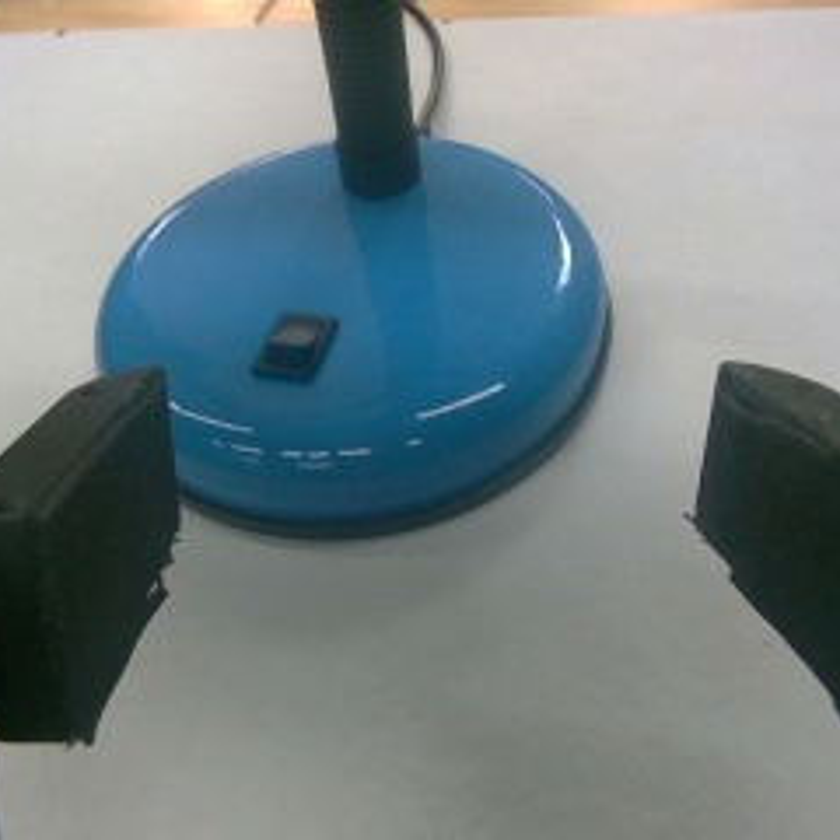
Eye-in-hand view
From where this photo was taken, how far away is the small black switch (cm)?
18.1 cm
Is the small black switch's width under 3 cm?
yes
